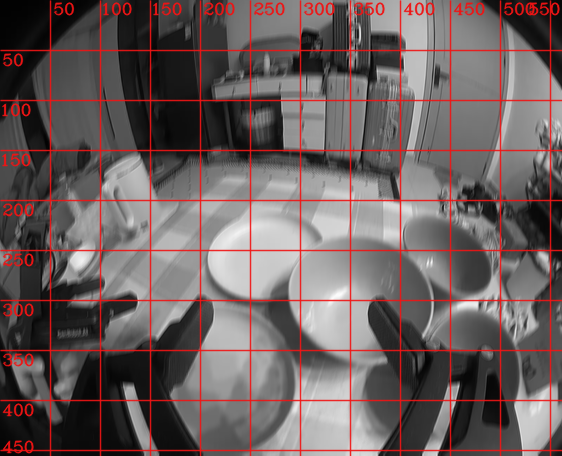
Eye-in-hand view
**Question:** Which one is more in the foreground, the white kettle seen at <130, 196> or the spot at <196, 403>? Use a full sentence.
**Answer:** In the comparison between the white kettle seen at <130, 196> and the spot at <196, 403>, the closer to the camera is the spot at <196, 403>.

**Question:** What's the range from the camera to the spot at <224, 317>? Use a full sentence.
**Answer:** The spot at <224, 317> is at a depth of 30.1 cm.

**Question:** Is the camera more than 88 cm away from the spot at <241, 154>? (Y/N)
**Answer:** Y

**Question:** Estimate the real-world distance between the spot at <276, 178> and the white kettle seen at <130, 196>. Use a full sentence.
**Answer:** The distance from the spot at <276, 178> to the white kettle seen at <130, 196> is 132.8 cm.

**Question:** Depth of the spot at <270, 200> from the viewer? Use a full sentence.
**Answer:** Relative to the camera, the spot at <270, 200> sits at a depth of 57.5 cm.

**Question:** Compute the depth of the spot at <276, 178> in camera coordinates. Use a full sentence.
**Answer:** Along the camera's viewing axis, the spot at <276, 178> is 175.0 cm out.

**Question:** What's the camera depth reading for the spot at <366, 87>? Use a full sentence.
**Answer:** The distance between the camera and the spot at <366, 87> comes out to 132.1 cm.

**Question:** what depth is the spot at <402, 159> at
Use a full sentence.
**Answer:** In camera coordinates, the spot at <402, 159> has a depth of 163.4 cm.

